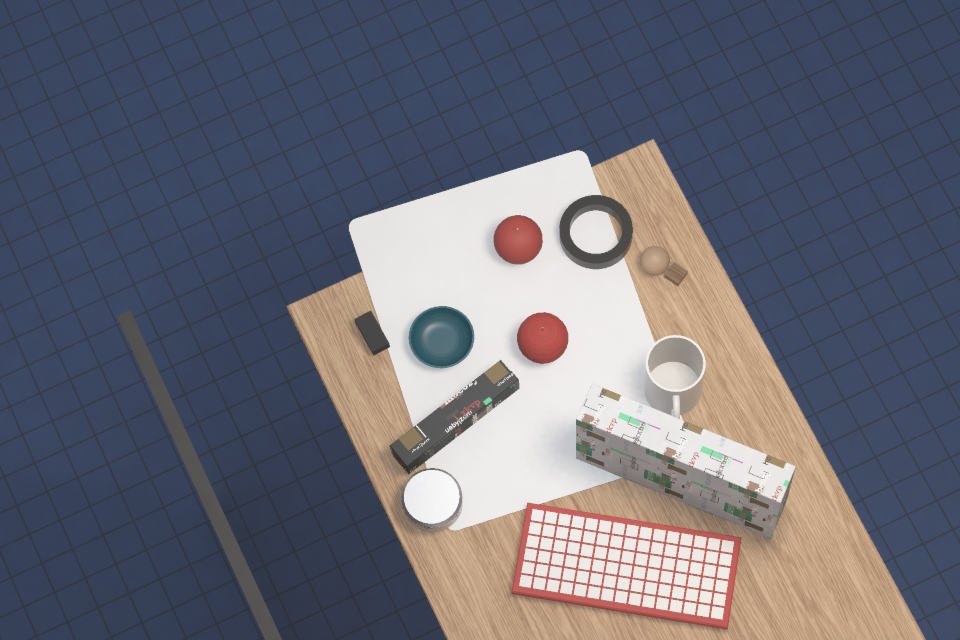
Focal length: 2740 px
**Question:** What depth does the camera see the can @ (x=432, y=500) at? [metres]
**Answer:** 3.80 m.

**Question:** Find the distance between the ball @ (x=654, y=260) and the block @ (x=372, y=333). [metres]
**Answer:** It's about 0.41 m.

**Question:** Using depth, how far is pixel (x=112, y=45) from the can @ (x=432, y=500)? [metres]
**Answer:** Roughly 1.44 m.

**Question:** Tell me the distance between the camera and pixel (x=624, y=270). [metres]
**Answer:** Roughly 3.95 m.

**Question:** please estimate depth for the ball @ (x=654, y=260)
[metres]
**Answer:** I'd estimate 3.91 m.

